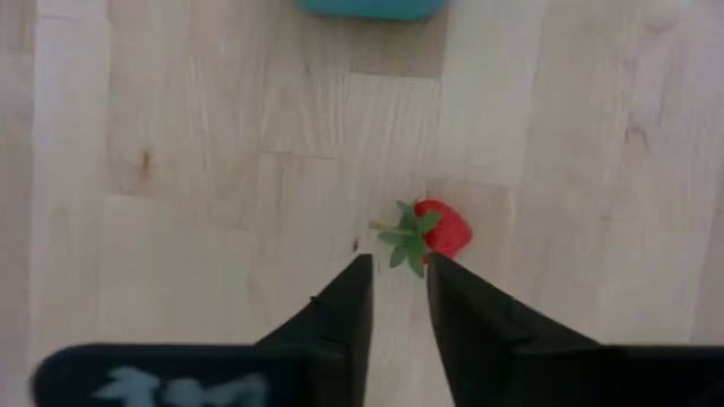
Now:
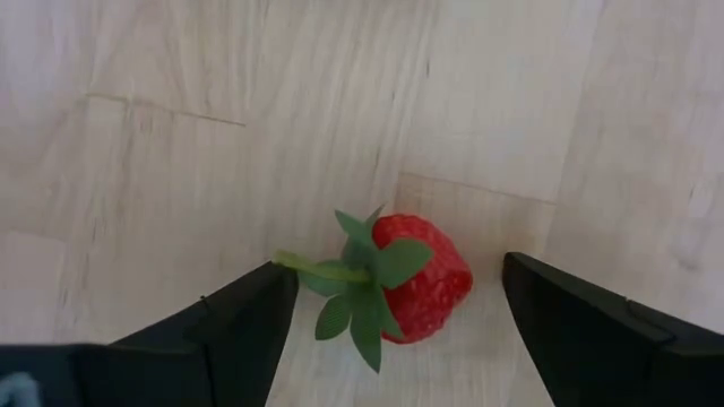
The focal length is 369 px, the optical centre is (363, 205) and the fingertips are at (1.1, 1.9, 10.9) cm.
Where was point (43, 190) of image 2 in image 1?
[238, 205]
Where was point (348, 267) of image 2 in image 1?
[403, 228]
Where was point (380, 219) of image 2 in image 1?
[418, 204]
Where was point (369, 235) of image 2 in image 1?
[413, 211]
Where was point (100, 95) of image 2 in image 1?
[264, 152]
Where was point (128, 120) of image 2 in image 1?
[279, 164]
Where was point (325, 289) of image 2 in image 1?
[392, 241]
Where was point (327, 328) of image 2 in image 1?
[395, 261]
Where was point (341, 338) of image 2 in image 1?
[402, 264]
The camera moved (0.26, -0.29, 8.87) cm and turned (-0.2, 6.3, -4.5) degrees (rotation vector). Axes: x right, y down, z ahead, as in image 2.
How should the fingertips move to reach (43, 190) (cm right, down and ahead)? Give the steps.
Match in image 1: (238, 205)
Lens distortion: small
Corrected for the turn = (238, 205) rotated by (0.2, -6.3, 4.5) degrees = (191, 192)
Parallax in x = 191 − 43 = 148 px
Pixels from centre = 191 − 363 = -172 px
Depth = (focal length × move right − pixels from centre × move ahead) ÷ parallax = (369 × 0.26 − (-172) × 8.87) ÷ 148 = (95.94 − (-1525.64)) ÷ 148 = 1621.58 ÷ 148 = 11.0 cm
Right of the camera ≈ -9.7 cm
Down from the camera ≈ -0.4 cm
From the fingertips = (right, down, depth) − fingertips = (-9.7, -0.4, 11.0) − (1.1, 1.9, 10.9) = (-10.8, -2.3, 0.1) cm
If I closed now, would that point be between the fingertips? no
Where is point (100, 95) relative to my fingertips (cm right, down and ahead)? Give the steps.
Match in image 1: (264, 152)
Lens distortion: small
Corrected for the turn = (264, 152) rotated by (0.2, -6.3, 4.5) degrees = (224, 139)
Parallax in x = 224 − 100 = 124 px
Pixels from centre = 224 − 363 = -139 px
Depth = (focal length × move right − pixels from centre × move ahead) ÷ parallax = (369 × 0.26 − (-139) × 8.87) ÷ 124 = (95.94 − (-1232.93)) ÷ 124 = 1328.87 ÷ 124 = 10.7 cm
Right of the camera = (x − centre x) × depth ÷ focal length = (100 − 363) × 10.7 ÷ 369 = -7.6 cm
Down from the camera = (y − centre y) × depth ÷ focal length = (95 − 205) × 10.7 ÷ 369 = -3.2 cm
From the fingertips = (right, down, depth) − fingertips = (-7.6, -3.2, 10.7) − (1.1, 1.9, 10.9) = (-8.7, -5.1, -0.2) cm
If I closed now, would that point be between the fingertips? no
